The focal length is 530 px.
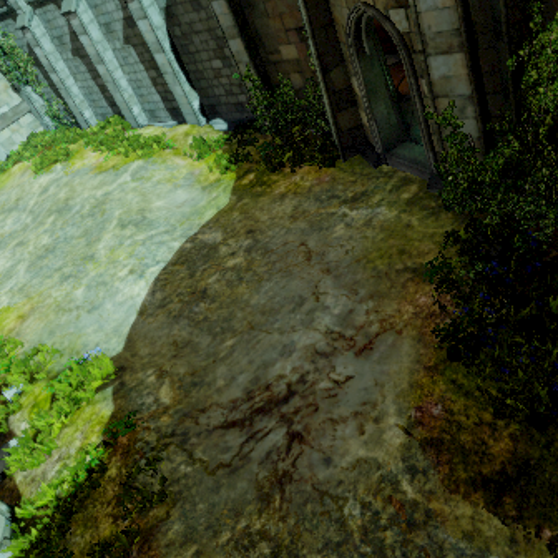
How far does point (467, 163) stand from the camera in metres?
9.12

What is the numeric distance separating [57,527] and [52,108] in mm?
21617

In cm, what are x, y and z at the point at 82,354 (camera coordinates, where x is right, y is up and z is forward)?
(-417, -152, 1211)

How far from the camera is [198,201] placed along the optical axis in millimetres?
15176

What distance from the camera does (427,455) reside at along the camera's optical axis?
7.36m

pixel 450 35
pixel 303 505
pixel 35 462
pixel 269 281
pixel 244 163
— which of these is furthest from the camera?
pixel 244 163

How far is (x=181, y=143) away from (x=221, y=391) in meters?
11.0

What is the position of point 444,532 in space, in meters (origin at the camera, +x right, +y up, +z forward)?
(1.99, -2.95, 6.66)

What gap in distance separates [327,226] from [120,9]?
39.3 ft

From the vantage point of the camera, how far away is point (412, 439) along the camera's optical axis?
299 inches

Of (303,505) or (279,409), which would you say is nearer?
(303,505)

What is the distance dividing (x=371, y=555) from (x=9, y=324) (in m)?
10.4

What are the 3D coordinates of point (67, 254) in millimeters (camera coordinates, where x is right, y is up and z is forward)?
(-5760, 759, 15134)

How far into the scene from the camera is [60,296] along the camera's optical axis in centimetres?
1363

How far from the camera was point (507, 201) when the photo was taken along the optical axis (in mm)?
9468

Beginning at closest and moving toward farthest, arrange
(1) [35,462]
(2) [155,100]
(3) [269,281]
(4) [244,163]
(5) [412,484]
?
(5) [412,484], (1) [35,462], (3) [269,281], (4) [244,163], (2) [155,100]

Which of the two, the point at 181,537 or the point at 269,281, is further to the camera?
the point at 269,281

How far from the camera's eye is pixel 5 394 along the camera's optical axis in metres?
11.9

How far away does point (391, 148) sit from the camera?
12.6 meters

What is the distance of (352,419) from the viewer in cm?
823

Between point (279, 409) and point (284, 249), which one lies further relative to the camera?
point (284, 249)

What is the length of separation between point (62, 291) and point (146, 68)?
9.57m

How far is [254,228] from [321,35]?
4.81m
